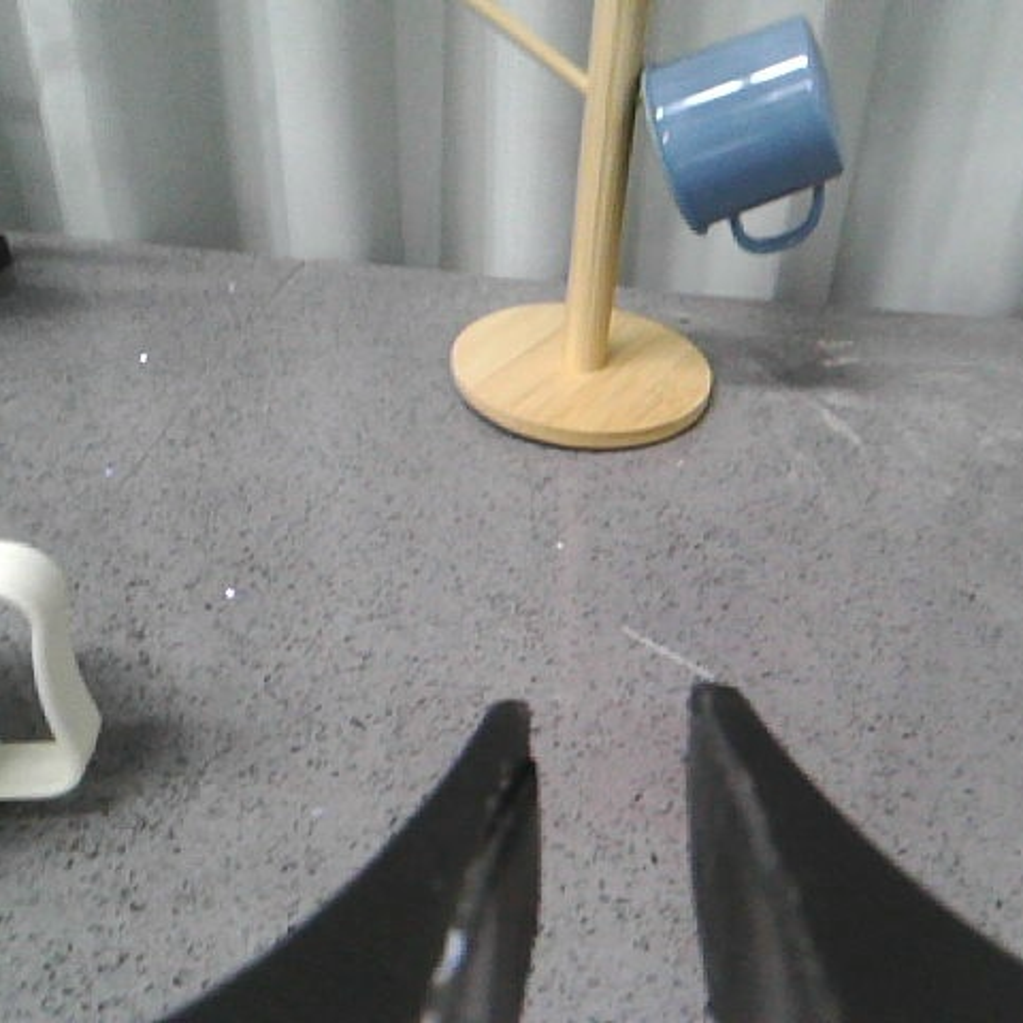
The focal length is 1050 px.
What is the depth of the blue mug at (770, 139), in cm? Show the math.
Physical size ~ 6.8 cm
Endpoints: (665, 177), (834, 117)
Size in pixels = sqrt((834 - 665)**2 + (177 - 117)**2) = 179 px
Distance from the camera = focal length * physical size / size in pixels = 1050 * 6.8 / 179 = 39.9 cm
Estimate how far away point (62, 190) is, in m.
0.618
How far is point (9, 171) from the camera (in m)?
0.629
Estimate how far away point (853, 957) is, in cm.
6.6
